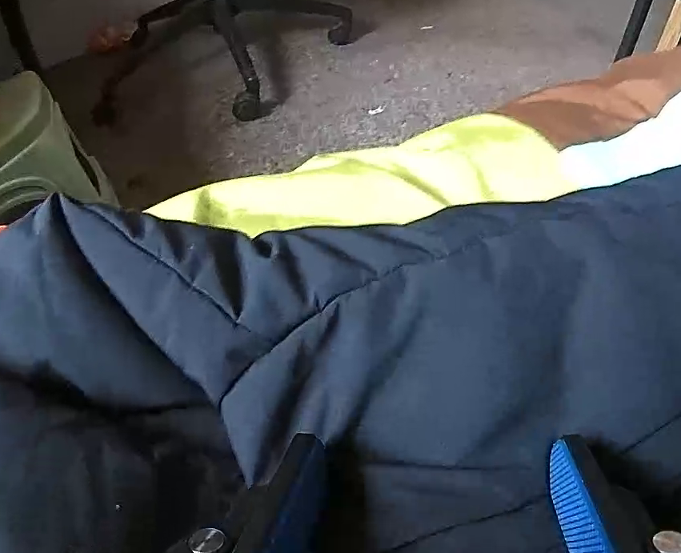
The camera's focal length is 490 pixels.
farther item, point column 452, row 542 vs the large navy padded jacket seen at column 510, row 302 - The large navy padded jacket seen at column 510, row 302.
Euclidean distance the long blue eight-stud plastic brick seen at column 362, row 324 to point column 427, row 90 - Not in frame.
